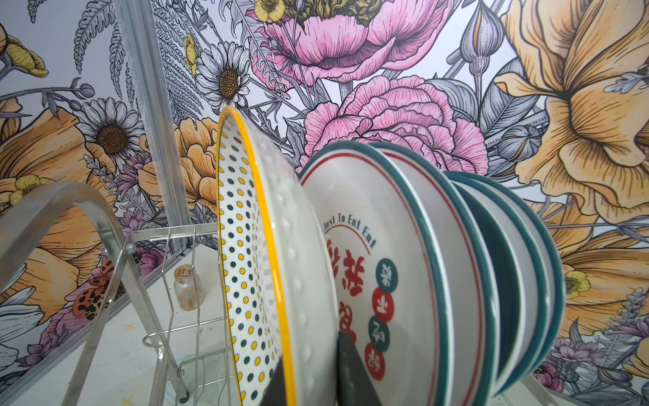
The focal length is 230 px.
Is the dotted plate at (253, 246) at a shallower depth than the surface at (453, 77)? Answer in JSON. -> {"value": true}
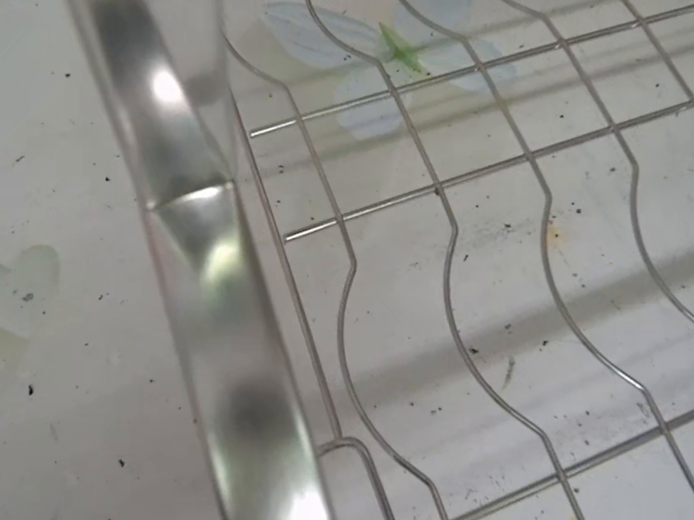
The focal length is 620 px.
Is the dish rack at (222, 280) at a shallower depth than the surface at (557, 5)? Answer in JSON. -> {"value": true}
